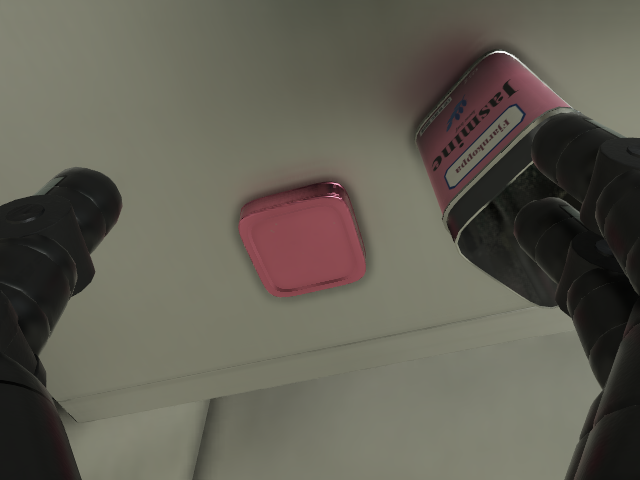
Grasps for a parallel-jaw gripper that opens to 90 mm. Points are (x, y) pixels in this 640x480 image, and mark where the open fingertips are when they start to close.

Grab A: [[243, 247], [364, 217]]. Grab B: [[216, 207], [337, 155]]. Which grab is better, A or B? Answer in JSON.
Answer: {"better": "A", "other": "slips"}

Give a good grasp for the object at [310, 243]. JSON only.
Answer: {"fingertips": [[245, 253], [367, 224]]}

